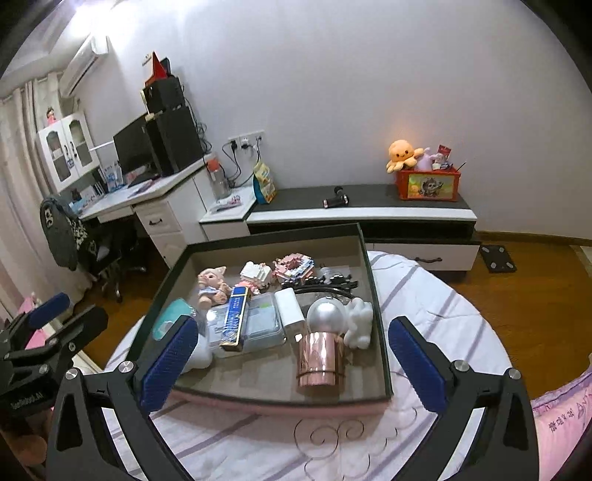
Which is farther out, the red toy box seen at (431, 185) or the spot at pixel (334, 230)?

the red toy box seen at (431, 185)

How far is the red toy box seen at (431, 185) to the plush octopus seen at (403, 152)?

21.4 centimetres

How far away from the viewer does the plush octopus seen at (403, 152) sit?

91.8 centimetres

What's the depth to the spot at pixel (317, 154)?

120.7 centimetres

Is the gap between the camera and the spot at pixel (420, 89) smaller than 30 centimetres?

no

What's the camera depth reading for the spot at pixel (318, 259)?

33.9 centimetres

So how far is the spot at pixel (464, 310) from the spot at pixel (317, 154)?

117.7 centimetres

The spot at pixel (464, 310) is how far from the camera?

21.6 centimetres

